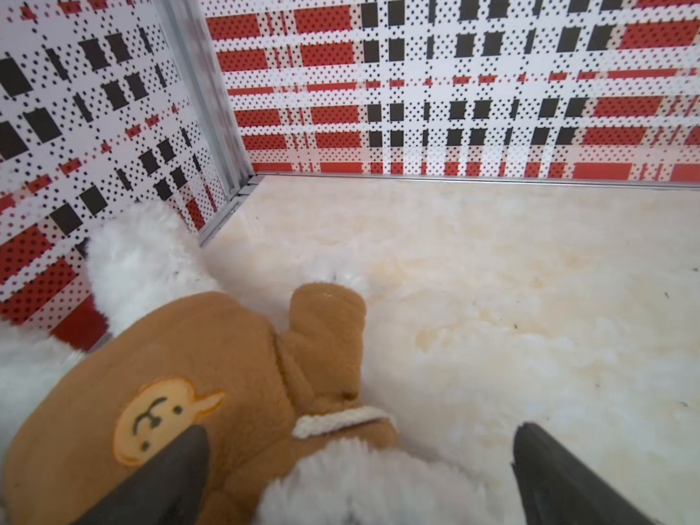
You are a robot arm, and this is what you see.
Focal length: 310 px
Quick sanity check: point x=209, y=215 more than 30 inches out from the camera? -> no
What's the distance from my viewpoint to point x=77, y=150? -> Its depth is about 30.0 centimeters.
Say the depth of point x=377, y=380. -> 21.9 centimeters or so.
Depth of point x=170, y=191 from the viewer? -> Estimated at 40.2 centimeters.
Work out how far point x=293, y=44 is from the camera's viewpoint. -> Point x=293, y=44 sits about 39.8 centimeters away.
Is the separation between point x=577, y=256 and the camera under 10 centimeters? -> no
